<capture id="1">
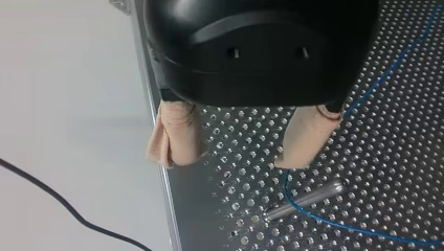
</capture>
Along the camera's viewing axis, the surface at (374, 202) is 43.0 centimeters out.
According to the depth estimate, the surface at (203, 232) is 36.2 centimeters from the camera.
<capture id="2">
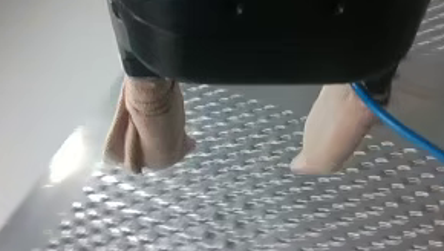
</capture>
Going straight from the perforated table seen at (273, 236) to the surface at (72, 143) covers 23.8 centimeters.
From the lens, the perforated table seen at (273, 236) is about 40.3 centimeters away.
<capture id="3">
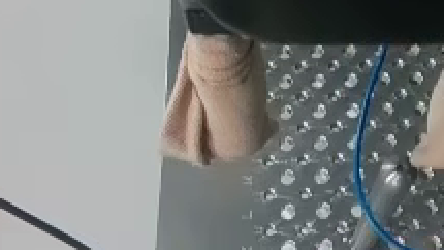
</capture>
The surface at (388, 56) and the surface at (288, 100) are 6.9 centimeters apart.
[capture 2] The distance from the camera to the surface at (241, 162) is 45.0 centimeters.
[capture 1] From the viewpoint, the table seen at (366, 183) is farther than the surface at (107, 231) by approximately 10.5 centimeters.
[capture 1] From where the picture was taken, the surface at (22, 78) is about 40.3 centimeters away.
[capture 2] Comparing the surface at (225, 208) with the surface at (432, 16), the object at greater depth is the surface at (432, 16).
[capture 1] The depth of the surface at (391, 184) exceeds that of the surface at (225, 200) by 6.4 centimeters.
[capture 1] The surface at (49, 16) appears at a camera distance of 45.2 centimeters.
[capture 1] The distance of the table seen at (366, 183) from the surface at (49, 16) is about 50.3 centimeters.
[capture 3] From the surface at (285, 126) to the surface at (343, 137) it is 3.5 centimeters.
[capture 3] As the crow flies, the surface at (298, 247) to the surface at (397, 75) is 12.0 centimeters.
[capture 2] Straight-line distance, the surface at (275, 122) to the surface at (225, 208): 10.4 centimeters.
